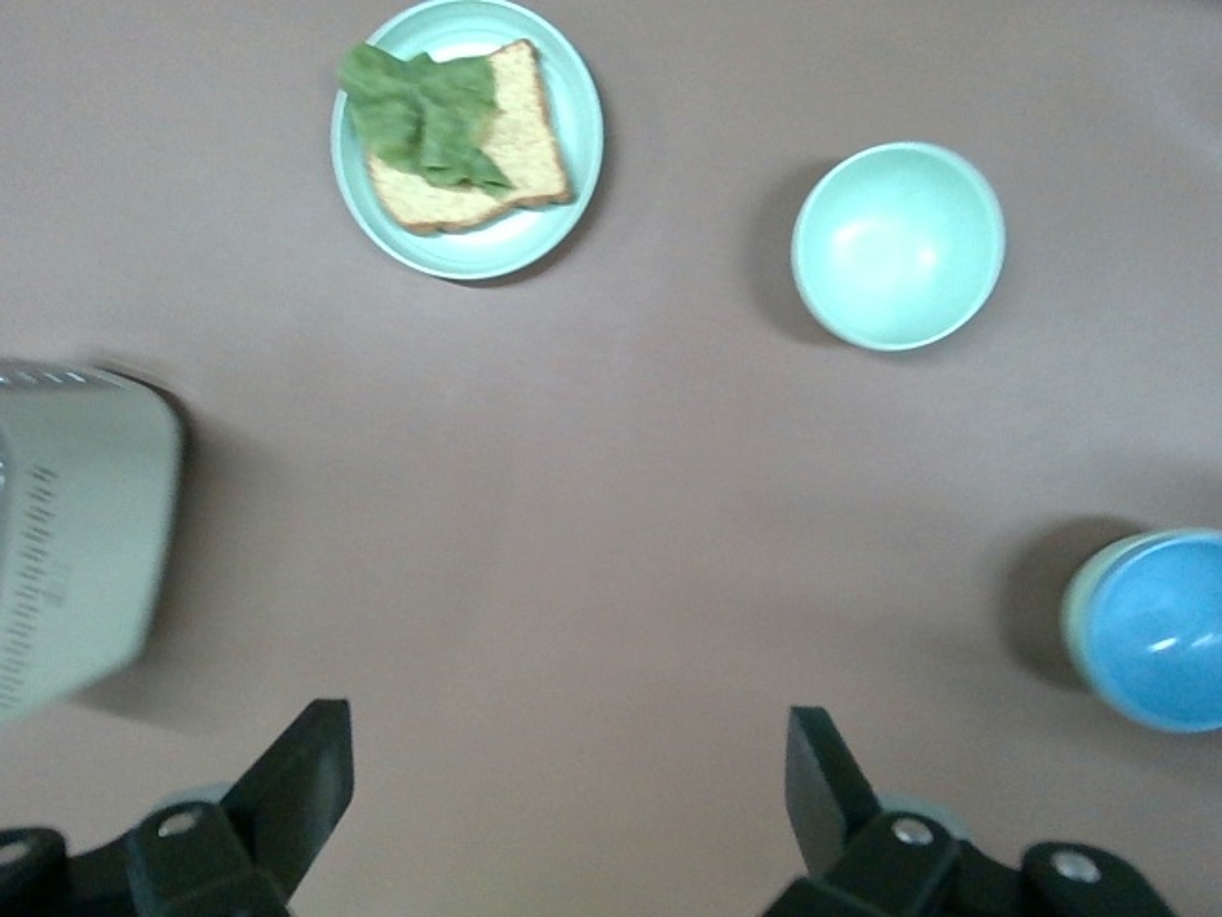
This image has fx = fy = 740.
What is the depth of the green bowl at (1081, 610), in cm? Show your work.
True size ≈ 12.8 cm
Edge pixels: (1140, 533), (1140, 723)
Apparent size = 723 - 533 = 190 px
Distance from the camera = focal length × true size / apparent size = 740 × 12.8 / 190 = 49.9 cm
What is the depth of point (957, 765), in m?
0.583
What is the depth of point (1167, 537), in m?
0.494
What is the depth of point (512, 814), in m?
0.622
